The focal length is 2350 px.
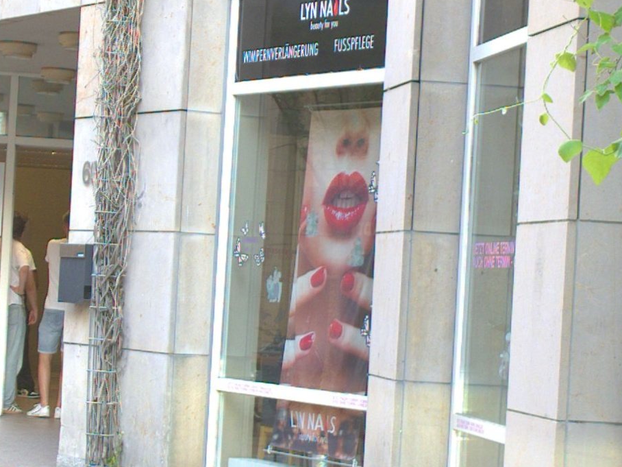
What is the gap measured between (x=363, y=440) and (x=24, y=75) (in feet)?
28.4

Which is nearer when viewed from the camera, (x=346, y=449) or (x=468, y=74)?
(x=468, y=74)

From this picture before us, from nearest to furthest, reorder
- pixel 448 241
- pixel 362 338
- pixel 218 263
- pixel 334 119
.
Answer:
pixel 448 241 < pixel 362 338 < pixel 218 263 < pixel 334 119

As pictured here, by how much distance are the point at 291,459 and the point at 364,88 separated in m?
3.78

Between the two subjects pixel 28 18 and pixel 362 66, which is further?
pixel 28 18

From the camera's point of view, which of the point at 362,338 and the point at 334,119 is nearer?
the point at 362,338

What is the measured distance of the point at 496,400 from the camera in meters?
11.8

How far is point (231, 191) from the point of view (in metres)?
14.5

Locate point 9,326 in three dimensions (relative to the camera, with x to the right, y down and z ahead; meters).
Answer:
(-2.77, 0.85, 21.51)

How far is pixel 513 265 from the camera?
1162 cm

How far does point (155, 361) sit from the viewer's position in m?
14.7

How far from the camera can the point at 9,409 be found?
69.1 feet

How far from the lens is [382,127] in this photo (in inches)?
539

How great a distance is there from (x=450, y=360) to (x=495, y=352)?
0.24 meters

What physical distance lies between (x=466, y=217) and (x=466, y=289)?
351mm

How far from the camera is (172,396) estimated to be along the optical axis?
1455 centimetres

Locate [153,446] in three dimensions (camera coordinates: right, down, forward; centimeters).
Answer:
(-98, 132, 1464)

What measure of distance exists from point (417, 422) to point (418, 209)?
3.49 ft

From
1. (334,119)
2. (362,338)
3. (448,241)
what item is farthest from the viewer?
(334,119)

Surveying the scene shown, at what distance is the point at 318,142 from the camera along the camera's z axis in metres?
16.5

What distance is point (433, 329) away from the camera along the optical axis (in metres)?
11.8

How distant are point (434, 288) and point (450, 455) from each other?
829 mm

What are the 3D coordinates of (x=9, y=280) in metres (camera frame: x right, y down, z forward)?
(-2.72, 0.42, 21.10)
